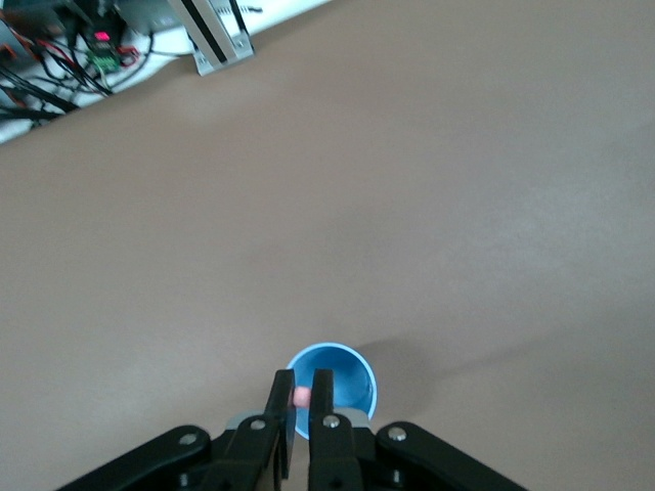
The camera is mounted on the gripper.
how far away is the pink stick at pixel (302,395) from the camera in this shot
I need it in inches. About 6.3 in from the camera.
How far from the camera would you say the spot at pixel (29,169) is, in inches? About 21.9 in.
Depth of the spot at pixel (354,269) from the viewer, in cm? The camera is 44.3 cm from the spot at pixel (354,269).
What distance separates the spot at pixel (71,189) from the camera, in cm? Roughly 53.5 cm from the viewpoint.
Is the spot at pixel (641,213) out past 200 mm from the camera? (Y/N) Y
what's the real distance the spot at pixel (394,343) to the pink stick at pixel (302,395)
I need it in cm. About 27.1 cm, straight-line.
